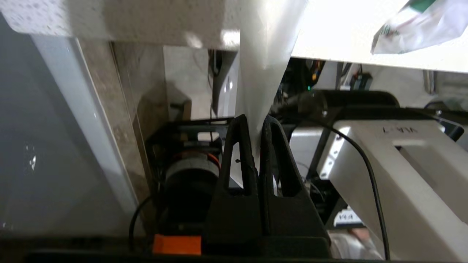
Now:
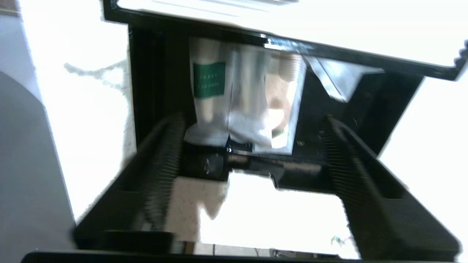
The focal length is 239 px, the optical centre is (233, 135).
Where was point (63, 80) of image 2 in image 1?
out of view
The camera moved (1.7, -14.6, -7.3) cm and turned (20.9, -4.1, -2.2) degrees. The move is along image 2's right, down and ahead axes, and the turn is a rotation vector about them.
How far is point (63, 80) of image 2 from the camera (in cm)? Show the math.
Match in image 1: out of view, so can't triangulate
Depth ≈ 23.4 cm
